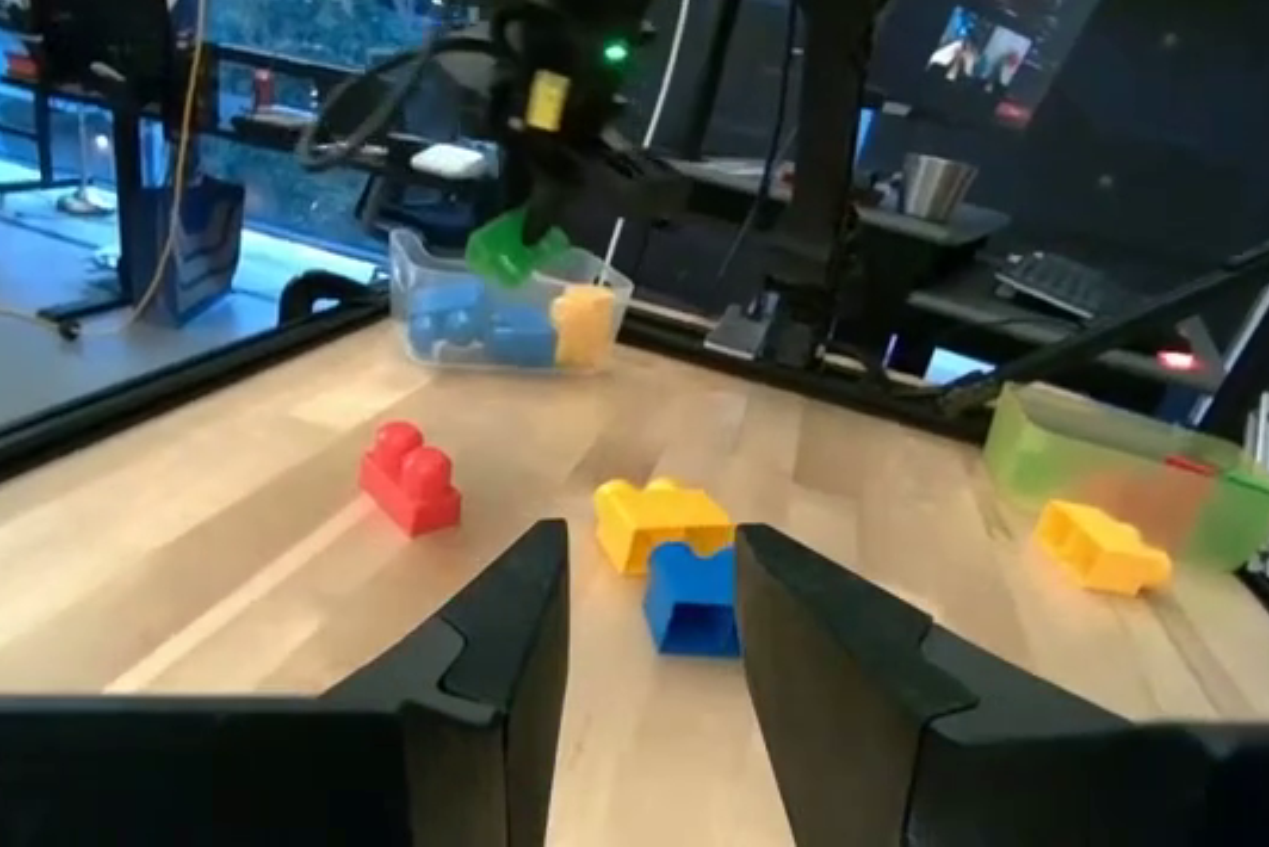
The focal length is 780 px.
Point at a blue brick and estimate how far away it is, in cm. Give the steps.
Position in the image: (692, 595)
Edge pixels: (691, 549), (691, 654)
Size in the image = 654 - 549 = 105 px
Actual size ≈ 5.0 cm
Depth = focal length * actual size / size in the image = 780 * 5.0 / 105 = 37.1 cm
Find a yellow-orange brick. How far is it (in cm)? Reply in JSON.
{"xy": [659, 518], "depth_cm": 41.5}
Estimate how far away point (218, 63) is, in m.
2.214
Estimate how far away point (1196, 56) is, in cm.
262.6
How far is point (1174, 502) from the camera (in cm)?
55.5
